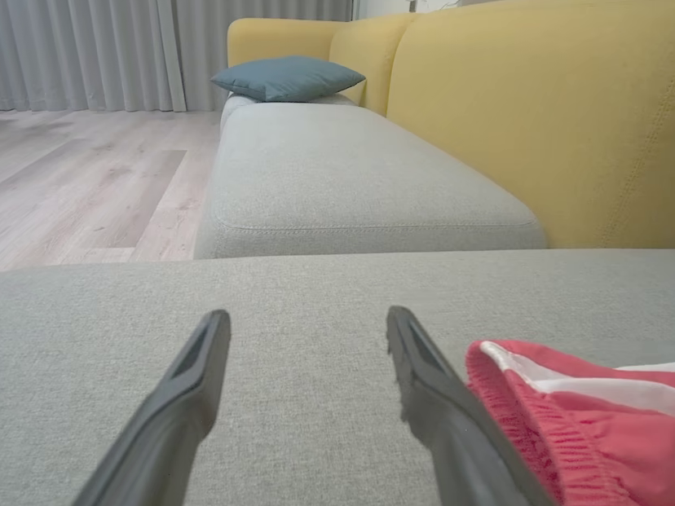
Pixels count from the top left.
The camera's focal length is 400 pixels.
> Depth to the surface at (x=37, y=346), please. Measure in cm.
25.7 cm
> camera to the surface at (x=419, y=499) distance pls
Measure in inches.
7.2 in
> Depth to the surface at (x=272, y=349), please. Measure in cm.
26.6 cm
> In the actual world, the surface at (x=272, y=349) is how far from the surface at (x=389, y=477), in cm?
11.3 cm
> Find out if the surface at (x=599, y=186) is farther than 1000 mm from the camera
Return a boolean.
false
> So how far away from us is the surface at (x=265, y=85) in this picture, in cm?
152.9 cm
